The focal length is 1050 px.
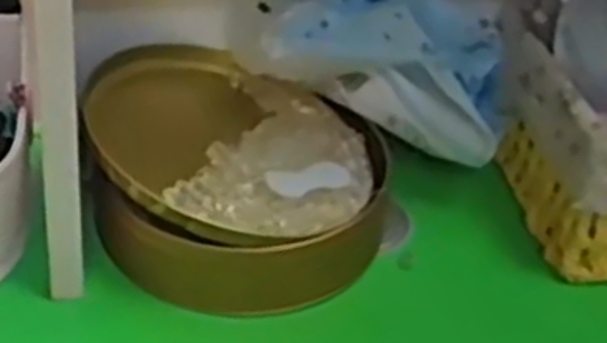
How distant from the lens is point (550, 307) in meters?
0.570

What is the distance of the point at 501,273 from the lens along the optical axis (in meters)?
0.590

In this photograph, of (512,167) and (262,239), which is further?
(512,167)

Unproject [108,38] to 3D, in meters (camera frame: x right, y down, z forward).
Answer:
(-0.125, -0.085, 0.660)

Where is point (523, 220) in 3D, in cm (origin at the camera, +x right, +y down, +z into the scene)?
(13.0, 2.9, 62.6)

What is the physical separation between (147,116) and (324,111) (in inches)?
4.27

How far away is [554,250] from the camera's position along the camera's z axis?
1.944 feet

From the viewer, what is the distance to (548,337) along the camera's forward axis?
0.557 metres

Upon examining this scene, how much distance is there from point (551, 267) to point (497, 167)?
3.62 inches

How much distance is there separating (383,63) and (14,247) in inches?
8.90

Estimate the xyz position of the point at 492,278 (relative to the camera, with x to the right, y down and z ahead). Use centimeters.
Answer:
(10.4, 5.8, 58.6)

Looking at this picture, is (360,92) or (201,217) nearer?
(201,217)

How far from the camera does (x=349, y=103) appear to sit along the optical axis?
62.2 centimetres

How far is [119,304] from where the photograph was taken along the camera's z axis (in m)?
0.556

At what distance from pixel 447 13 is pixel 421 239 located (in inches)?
5.36

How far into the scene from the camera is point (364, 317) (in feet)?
1.899

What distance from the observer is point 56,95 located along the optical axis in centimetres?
47.6

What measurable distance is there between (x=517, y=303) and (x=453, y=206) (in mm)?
84

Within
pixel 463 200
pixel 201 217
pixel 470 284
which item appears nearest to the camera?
pixel 201 217

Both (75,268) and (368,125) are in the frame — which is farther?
(368,125)

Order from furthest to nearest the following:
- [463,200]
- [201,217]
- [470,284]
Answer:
[463,200]
[470,284]
[201,217]

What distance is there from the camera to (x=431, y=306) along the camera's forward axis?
57.8 centimetres

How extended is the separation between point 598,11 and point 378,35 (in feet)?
0.399
